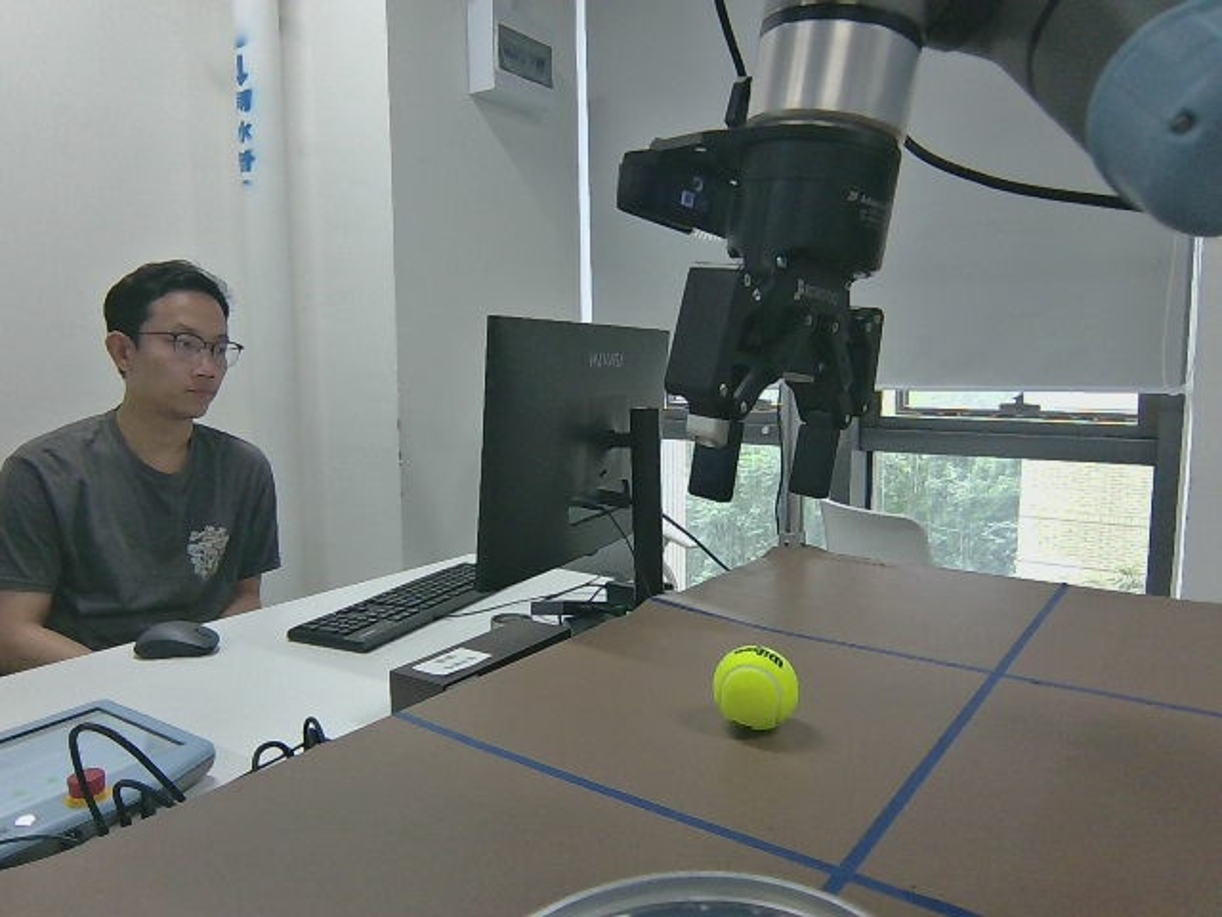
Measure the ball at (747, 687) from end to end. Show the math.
Real size ≈ 6.8 cm
Endpoints: (713, 687), (799, 687)
Size in pixels = 799 - 713 = 86 px
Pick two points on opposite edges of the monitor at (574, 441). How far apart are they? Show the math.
Real size ≈ 31.5 cm
Endpoints: (569, 563), (580, 324)
Size in pixels = √((580 - 569)² + (563 - 324)²) = 239 px
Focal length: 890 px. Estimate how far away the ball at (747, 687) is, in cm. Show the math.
Distance from the camera = focal length × real size / size in pixels = 890 × 6.8 / 86 = 70.4 cm
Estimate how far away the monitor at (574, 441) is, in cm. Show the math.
Distance from the camera = focal length × real size / size in pixels = 890 × 31.5 / 239 = 117.3 cm
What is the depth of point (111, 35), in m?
2.070
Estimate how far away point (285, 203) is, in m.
2.324
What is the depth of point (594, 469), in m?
1.213
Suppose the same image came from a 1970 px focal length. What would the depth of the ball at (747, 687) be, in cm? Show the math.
Distance from the camera = focal length × real size / size in pixels = 1970 × 6.8 / 86 = 155.8 cm
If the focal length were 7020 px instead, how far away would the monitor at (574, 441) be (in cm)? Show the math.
Distance from the camera = focal length × real size / size in pixels = 7020 × 31.5 / 239 = 925.2 cm
